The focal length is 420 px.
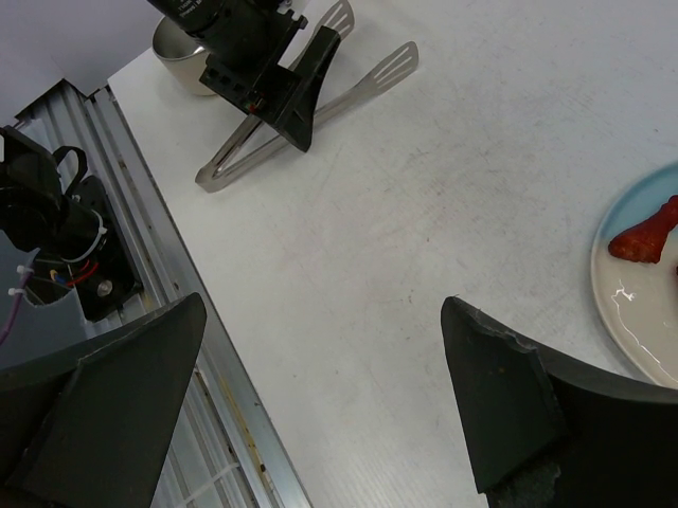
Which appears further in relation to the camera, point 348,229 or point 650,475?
point 348,229

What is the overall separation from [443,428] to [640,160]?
273 millimetres

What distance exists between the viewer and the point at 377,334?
0.35m

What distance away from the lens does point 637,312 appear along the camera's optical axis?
0.982ft

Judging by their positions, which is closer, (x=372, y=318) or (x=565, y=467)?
(x=565, y=467)

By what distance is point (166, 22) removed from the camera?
0.52 metres

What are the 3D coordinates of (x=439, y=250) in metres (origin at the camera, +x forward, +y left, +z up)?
(0.364, -0.087, 0.009)

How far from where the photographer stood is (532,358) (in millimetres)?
89

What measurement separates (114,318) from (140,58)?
0.41 meters

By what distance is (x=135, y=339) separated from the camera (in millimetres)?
101

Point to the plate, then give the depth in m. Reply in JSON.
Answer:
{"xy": [614, 286], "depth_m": 0.310}

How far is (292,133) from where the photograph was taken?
1.341 feet

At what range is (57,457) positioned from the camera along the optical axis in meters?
0.07

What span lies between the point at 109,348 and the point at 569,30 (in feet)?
1.62

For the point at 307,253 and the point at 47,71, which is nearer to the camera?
the point at 307,253

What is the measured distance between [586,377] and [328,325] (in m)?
0.30

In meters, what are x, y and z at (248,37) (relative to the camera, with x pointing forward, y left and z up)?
(0.341, 0.075, 0.185)

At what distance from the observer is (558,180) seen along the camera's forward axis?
1.167 ft
